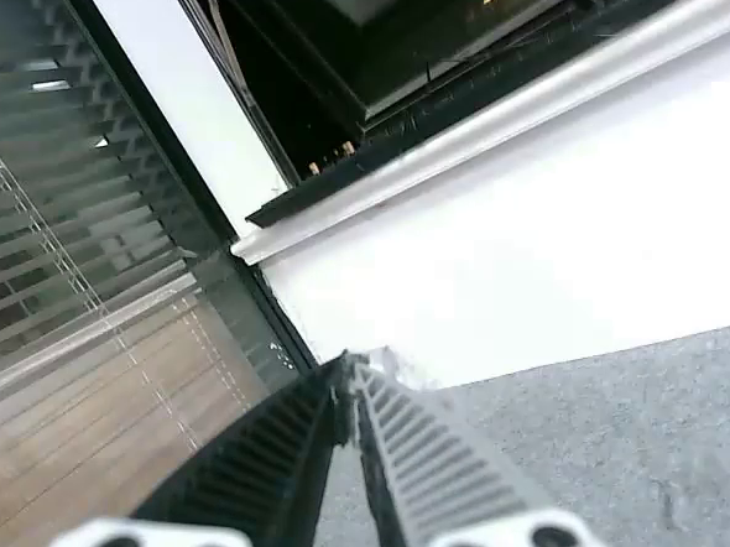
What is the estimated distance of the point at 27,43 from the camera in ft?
1.983

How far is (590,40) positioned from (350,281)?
33.4 cm

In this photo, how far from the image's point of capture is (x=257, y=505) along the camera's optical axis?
0.086 meters

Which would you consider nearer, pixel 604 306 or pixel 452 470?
pixel 452 470

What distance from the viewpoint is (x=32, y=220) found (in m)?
0.565

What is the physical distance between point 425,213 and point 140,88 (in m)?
0.363

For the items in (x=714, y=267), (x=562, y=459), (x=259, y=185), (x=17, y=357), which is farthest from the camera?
(x=259, y=185)

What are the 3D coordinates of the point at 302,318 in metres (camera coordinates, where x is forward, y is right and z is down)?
(0.688, -0.077, 0.056)

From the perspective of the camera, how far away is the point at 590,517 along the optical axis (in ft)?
1.186

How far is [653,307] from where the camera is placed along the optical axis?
50.9cm

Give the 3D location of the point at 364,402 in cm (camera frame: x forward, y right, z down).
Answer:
(11.5, 0.0, 2.7)

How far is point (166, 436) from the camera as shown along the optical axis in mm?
600

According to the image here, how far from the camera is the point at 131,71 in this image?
64.4cm

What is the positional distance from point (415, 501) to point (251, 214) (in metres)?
0.548

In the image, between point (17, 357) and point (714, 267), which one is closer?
point (714, 267)

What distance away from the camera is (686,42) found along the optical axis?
15.89 inches

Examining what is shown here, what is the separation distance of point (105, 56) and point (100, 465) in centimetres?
44.0

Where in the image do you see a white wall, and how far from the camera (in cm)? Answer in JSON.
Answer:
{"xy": [573, 230], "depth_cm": 50.2}
